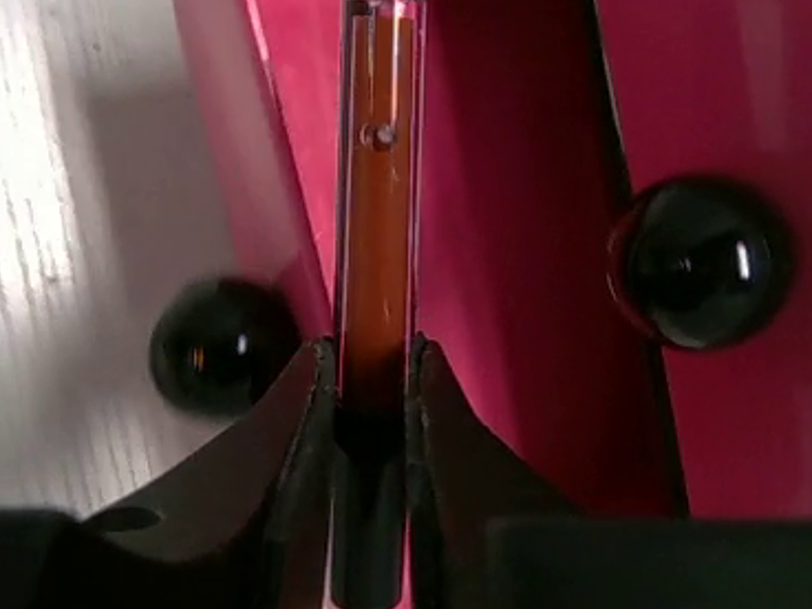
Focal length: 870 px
Give the distance from the end effector fingertips to the dark round drawer knob located at column 702, row 250.
2.3 inches.

